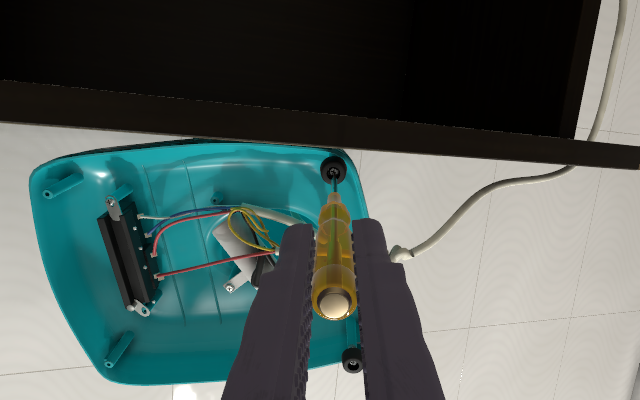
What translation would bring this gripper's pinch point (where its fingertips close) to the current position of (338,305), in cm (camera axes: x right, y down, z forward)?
(0.0, 1.6, -3.8)

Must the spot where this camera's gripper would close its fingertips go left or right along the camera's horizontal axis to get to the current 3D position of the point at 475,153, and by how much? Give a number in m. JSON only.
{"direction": "right", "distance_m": 0.091}

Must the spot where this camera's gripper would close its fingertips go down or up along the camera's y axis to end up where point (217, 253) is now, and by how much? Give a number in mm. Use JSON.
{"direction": "down", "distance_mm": 30}

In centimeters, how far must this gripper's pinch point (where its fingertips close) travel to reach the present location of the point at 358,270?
4.2

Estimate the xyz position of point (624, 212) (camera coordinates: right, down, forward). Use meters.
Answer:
(0.733, 0.030, 1.016)

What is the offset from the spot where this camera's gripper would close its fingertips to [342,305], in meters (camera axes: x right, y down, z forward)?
(0.001, 0.016, -0.038)

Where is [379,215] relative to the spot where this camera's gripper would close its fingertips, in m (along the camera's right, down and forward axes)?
(0.105, 0.013, 0.617)

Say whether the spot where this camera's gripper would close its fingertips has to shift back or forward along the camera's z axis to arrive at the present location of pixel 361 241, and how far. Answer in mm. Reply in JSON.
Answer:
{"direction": "back", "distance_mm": 23}

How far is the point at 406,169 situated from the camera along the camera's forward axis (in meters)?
0.79

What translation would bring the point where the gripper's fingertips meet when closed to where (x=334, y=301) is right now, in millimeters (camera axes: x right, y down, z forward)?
(-1, 15, -39)

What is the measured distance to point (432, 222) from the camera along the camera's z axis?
829mm

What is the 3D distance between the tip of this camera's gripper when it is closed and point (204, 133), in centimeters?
8.8

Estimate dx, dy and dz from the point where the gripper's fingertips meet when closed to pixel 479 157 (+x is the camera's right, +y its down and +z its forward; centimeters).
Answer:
(9.4, -4.3, 9.7)

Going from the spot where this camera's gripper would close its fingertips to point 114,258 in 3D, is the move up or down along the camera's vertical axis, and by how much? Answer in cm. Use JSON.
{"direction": "down", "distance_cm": 2.9}

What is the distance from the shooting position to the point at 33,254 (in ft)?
1.98

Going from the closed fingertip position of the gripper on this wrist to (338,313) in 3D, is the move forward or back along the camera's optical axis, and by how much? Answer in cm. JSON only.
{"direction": "back", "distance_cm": 3.7}

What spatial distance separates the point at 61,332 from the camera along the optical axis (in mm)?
635
